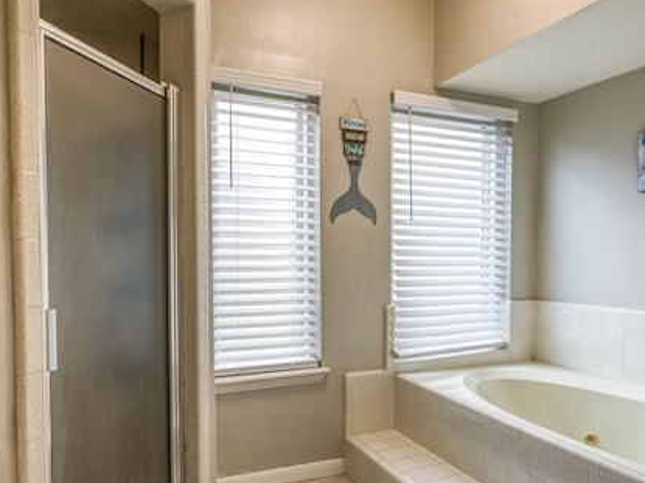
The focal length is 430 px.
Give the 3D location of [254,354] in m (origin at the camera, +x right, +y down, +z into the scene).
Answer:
(-0.36, 0.58, 2.13)

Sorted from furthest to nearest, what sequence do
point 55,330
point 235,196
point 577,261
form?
point 577,261, point 235,196, point 55,330

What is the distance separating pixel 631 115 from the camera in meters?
2.38

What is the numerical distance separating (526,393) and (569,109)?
168 centimetres

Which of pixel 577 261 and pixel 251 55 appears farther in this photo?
pixel 577 261

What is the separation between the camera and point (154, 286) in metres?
1.38

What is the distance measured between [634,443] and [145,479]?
219cm

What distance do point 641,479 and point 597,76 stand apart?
2.03 meters

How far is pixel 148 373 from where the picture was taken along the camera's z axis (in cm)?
134

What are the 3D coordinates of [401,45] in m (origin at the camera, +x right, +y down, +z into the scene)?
(0.43, -1.09, 2.51)

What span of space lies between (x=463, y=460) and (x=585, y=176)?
1731mm

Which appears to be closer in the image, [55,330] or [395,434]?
[55,330]

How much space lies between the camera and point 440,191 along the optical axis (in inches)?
103

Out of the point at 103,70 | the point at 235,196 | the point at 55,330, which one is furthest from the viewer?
the point at 235,196

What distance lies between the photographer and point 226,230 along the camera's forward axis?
2076 mm

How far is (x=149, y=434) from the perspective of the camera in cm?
135

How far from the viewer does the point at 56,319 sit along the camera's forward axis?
101 cm

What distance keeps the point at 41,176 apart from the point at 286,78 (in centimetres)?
147

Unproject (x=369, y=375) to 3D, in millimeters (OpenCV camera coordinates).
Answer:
(249, 751, 2381)

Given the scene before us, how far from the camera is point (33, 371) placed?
0.89 m

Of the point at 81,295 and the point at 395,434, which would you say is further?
the point at 395,434

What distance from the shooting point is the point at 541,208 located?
2857mm

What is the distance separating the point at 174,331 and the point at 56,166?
668mm
